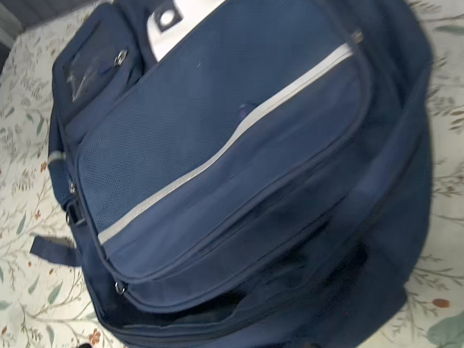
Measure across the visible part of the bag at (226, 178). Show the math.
Actual size ≈ 38.0 cm
Edge pixels: (51, 178), (432, 180)
Apparent size = √((432 - 51)² + (180 - 178)²) = 381 px
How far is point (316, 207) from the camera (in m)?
0.164
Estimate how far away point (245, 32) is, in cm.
21.4
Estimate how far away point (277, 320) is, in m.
0.158
